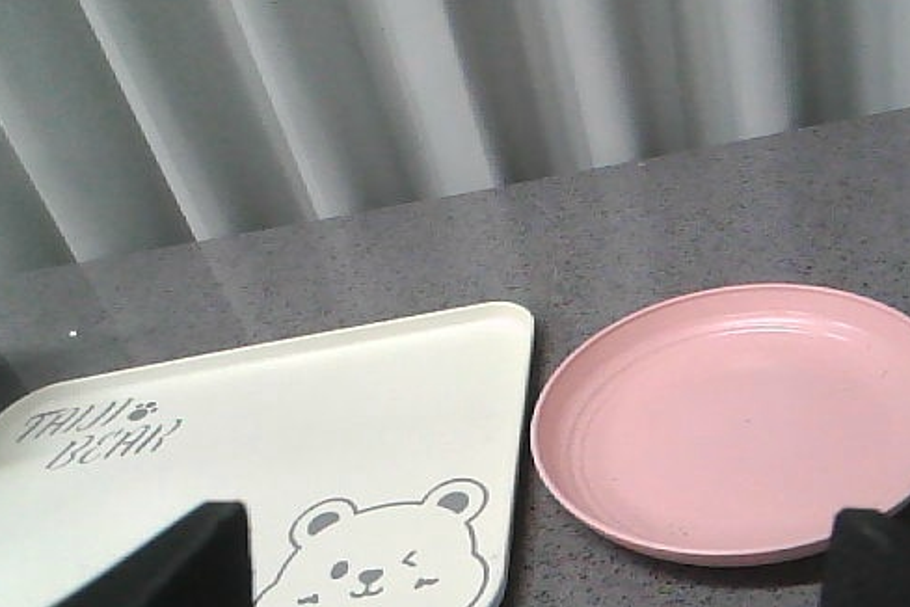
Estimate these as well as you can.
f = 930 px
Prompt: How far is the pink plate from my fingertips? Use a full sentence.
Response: The distance separating the pink plate from the fingertips is 33.9 centimeters.

